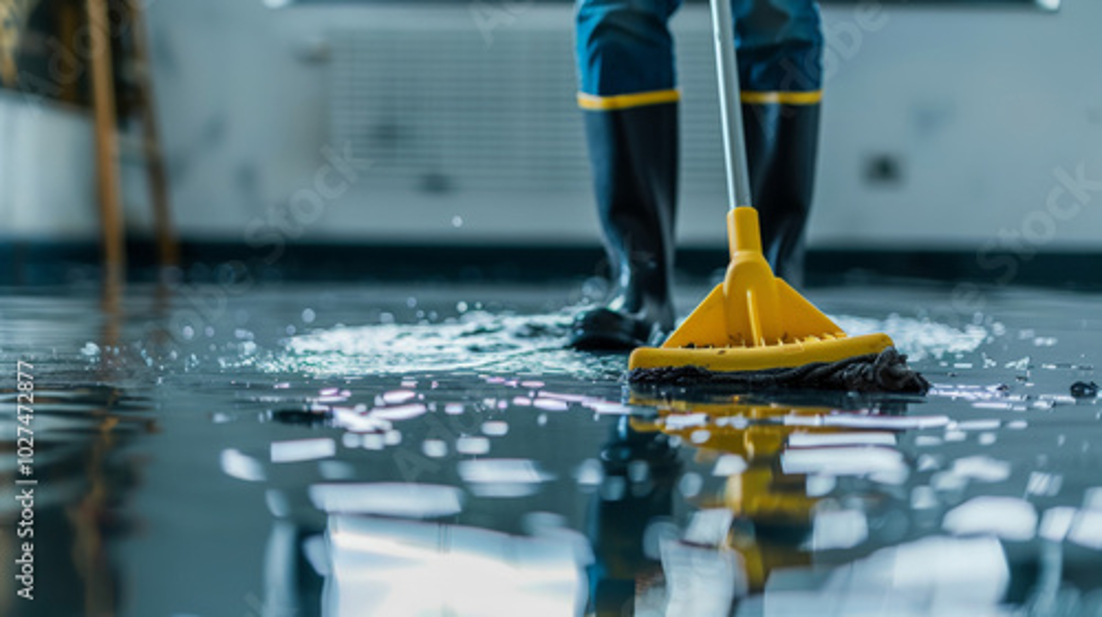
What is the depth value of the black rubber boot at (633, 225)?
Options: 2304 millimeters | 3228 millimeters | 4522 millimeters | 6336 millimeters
2304 millimeters
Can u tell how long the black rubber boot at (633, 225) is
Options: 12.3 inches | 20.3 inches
12.3 inches
